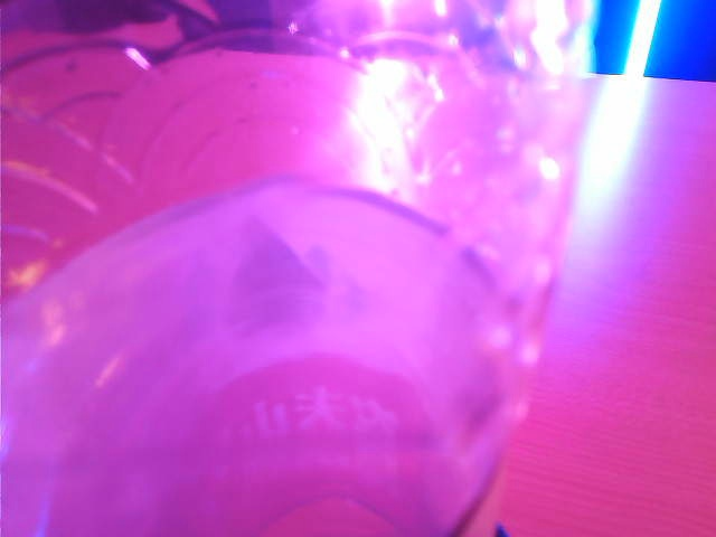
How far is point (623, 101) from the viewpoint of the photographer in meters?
0.538

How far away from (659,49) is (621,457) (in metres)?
0.859

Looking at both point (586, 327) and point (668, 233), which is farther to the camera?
point (668, 233)

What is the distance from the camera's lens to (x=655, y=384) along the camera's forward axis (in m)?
0.221

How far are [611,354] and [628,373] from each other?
12mm

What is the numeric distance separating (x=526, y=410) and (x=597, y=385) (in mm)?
36

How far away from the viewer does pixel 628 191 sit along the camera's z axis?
0.370 meters

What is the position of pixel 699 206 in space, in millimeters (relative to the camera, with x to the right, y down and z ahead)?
(231, -42, 352)

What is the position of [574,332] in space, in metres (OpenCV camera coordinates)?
(0.102, 0.032, 0.249)

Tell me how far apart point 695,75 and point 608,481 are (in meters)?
0.907

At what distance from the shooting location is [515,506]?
177mm

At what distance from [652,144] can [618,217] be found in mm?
149

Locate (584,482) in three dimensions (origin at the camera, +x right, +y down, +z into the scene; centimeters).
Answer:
(7.9, 7.8, 18.4)

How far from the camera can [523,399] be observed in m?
0.218

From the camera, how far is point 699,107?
52.1 cm

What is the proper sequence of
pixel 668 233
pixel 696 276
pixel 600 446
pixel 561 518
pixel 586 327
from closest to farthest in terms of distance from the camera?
pixel 561 518 < pixel 600 446 < pixel 586 327 < pixel 696 276 < pixel 668 233

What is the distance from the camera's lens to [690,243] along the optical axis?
12.37 inches

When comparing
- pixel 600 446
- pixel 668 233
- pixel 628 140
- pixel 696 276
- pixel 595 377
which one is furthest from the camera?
pixel 628 140

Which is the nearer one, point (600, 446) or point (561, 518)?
point (561, 518)

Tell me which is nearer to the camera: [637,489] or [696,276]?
[637,489]

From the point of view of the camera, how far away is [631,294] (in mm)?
273

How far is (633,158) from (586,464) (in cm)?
31.3

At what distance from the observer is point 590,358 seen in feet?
0.769
